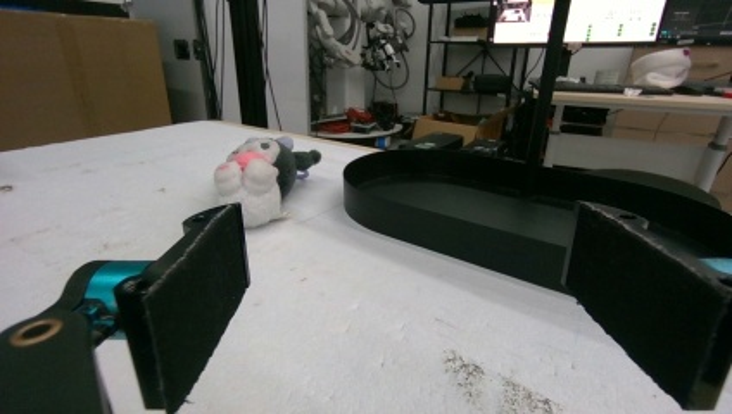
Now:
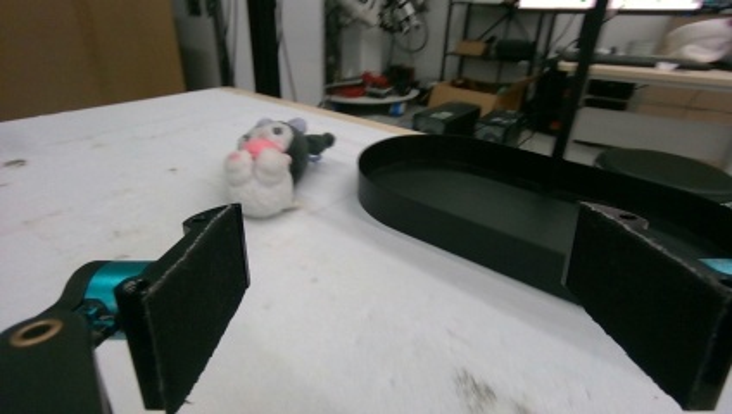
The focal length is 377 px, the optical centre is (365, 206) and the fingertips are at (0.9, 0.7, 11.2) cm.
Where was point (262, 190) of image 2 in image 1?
[250, 199]
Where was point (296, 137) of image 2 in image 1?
[283, 152]
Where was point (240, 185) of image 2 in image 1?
[229, 194]
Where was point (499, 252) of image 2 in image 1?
[483, 247]
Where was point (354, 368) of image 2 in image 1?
[345, 353]
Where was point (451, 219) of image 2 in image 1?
[435, 219]
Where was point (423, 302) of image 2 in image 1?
[411, 294]
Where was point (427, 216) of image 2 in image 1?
[412, 218]
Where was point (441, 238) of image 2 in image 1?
[426, 239]
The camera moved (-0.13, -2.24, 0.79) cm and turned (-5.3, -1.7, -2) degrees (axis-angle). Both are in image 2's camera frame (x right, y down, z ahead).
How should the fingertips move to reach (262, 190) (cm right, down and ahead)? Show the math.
Match in image 1: (250, 199)
Lens distortion: small
With the camera's turn undone = (250, 199) rotated by (5.3, 1.7, 2) degrees = (262, 160)
Shift in y = 160 - 190 = -30 px
Pixels from centre = 160 - 206 = -46 px
Depth = (focal length · move down - pixels from centre · move ahead) / shift = (377 · (-2.24) - (-46) · 0.79) / (-30) = (-844.48 - (-36.34)) / (-30) = -808.14 / (-30) = 26.9 cm
Right of the camera = (x - centre x) · depth / focal length = (262 - 365) · 26.9 / 377 = -7.3 cm
Down from the camera = (y - centre y) · depth / focal length = (190 - 206) · 26.9 / 377 = -1.1 cm
Offset = (right, down, depth) - fingertips = (-7.3, -1.1, 26.9) - (0.9, 0.7, 11.2) = (-8.2, -1.8, 15.7) cm
Would closing now pinch that exact spot? no
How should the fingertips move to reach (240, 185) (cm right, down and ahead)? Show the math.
Match in image 1: (229, 194)
Lens distortion: small
With the camera's turn undone = (229, 194) rotated by (5.3, 1.7, 2) degrees = (242, 155)
Shift in y = 155 - 185 = -30 px
Pixels from centre = 155 - 206 = -51 px
Depth = (focal length · move down - pixels from centre · move ahead) / shift = (377 · (-2.24) - (-51) · 0.79) / (-30) = (-844.48 - (-40.29)) / (-30) = -804.19 / (-30) = 26.8 cm
Right of the camera = (x - centre x) · depth / focal length = (240 - 365) · 26.8 / 377 = -8.9 cm
Down from the camera = (y - centre y) · depth / focal length = (185 - 206) · 26.8 / 377 = -1.5 cm
Offset = (right, down, depth) - fingertips = (-8.9, -1.5, 26.8) - (0.9, 0.7, 11.2) = (-9.8, -2.2, 15.6) cm
Would closing now pinch that exact spot? no
